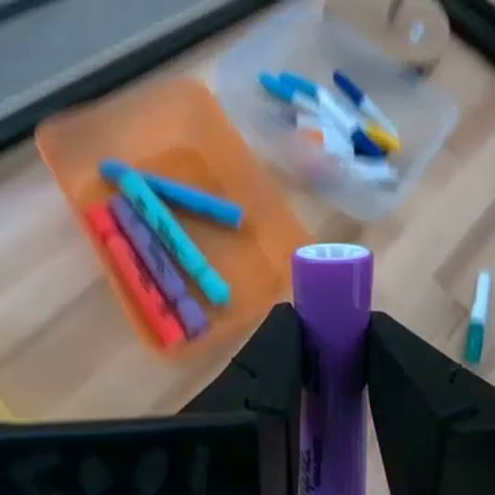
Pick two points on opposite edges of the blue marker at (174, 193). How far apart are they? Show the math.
True size ≈ 11.9 cm
Endpoints: (100, 165), (240, 218)
Size in pixels = sqrt((240 - 100)^2 + (218 - 165)^2) = 150 px
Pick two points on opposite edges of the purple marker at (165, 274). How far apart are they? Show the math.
True size ≈ 12.4 cm
Endpoints: (117, 195), (201, 333)
Size in pixels = sqrt((201 - 117)^2 + (333 - 195)^2) = 162 px
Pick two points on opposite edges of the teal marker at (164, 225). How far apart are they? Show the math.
True size ≈ 12.5 cm
Endpoints: (123, 173), (226, 303)
Size in pixels = sqrt((226 - 123)^2 + (303 - 173)^2) = 166 px
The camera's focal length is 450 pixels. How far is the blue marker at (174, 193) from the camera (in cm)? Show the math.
Depth = focal length * true size / size in pixels = 450 * 11.9 / 150 = 35.7 cm
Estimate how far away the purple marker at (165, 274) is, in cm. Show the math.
Depth = focal length * true size / size in pixels = 450 * 12.4 / 162 = 34.4 cm
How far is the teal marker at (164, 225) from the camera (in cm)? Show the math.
Depth = focal length * true size / size in pixels = 450 * 12.5 / 166 = 33.9 cm
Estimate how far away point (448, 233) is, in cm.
41.3
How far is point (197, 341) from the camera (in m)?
0.33
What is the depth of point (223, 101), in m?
0.42
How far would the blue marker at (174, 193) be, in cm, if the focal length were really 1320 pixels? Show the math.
Depth = focal length * true size / size in pixels = 1320 * 11.9 / 150 = 104.7 cm
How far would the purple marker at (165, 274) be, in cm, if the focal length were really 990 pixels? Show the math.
Depth = focal length * true size / size in pixels = 990 * 12.4 / 162 = 75.8 cm
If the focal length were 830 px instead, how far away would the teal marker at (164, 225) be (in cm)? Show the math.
Depth = focal length * true size / size in pixels = 830 * 12.5 / 166 = 62.5 cm
